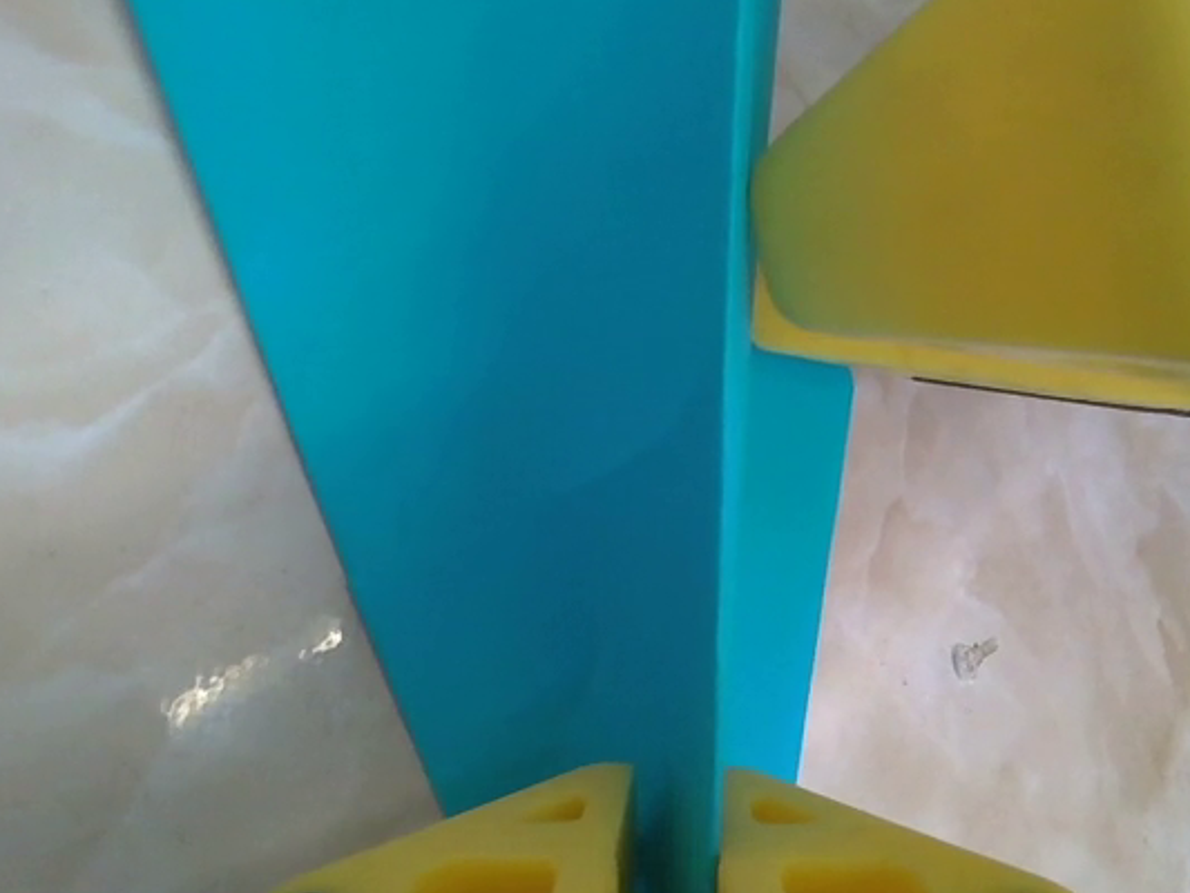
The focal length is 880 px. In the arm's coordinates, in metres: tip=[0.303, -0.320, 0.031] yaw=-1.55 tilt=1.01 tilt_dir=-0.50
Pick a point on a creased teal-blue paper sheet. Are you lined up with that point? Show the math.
Creased teal-blue paper sheet: pixel (443, 291)
Going straight down, the gripper lands at: (589, 809)
Error right in the picture ≈ -0.027 m
Error up in the picture ≈ 0.060 m
Picture right, in the arm's axes = (cos(yaw), sin(yaw)) = (cos(-1.55), sin(-1.55)) = (0.021, -1.000)
Picture up, in the arm's axes = (-sin(yaw), cos(yaw)) = (1.000, 0.021)
Move = error right · picture right + error up · picture up = -0.027 · (0.021, -1.000) + 0.060 · (1.000, 0.021) = (0.059, 0.028) m
Goal = tip + move = (0.303, -0.320) + (0.059, 0.028) = (0.362, -0.292) m
Distance to move = √(0.059² + 0.028²) = 0.065 m
Lined up (within 0.02 m)? 0.065 ≥ 0.02, so no
